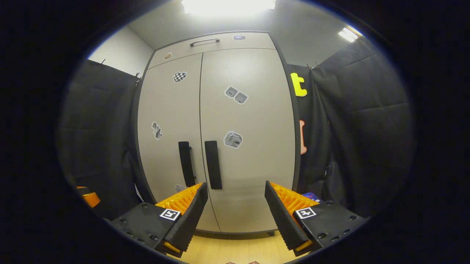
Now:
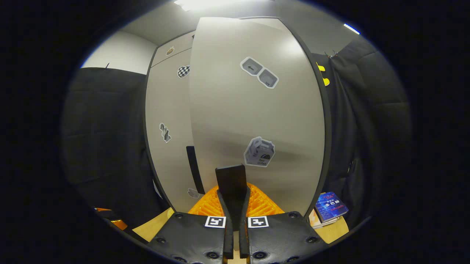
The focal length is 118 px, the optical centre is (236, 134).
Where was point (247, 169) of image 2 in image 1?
[222, 151]
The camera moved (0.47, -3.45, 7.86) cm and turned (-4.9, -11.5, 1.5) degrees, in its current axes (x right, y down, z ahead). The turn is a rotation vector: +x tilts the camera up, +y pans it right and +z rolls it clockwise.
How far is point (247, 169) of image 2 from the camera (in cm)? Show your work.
Same point in image 1: (222, 151)
Lens distortion: too large to triangulate
Depth by eye: about 14.7 cm
